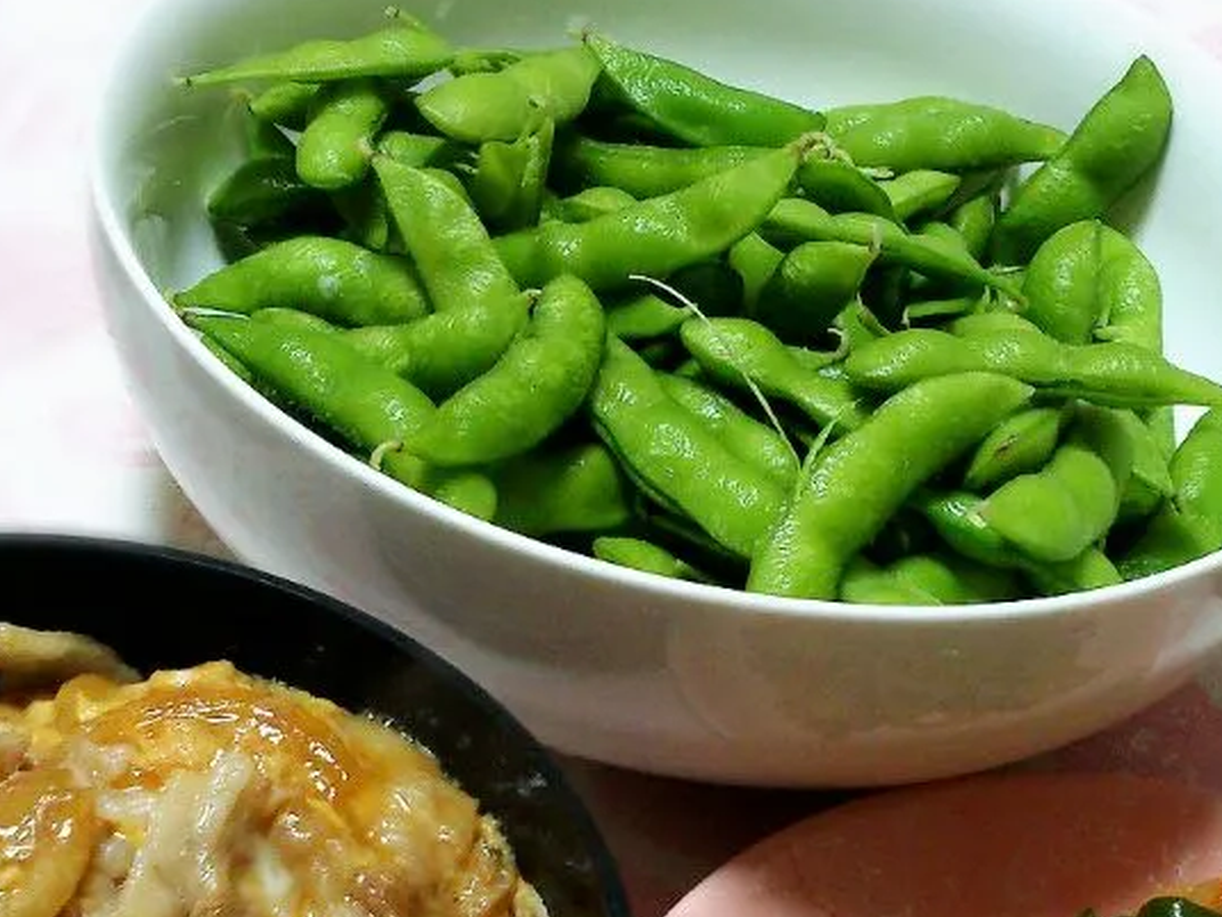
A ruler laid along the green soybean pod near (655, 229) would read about 5.5 centimeters.
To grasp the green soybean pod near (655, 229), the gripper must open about 1.1 centimeters.
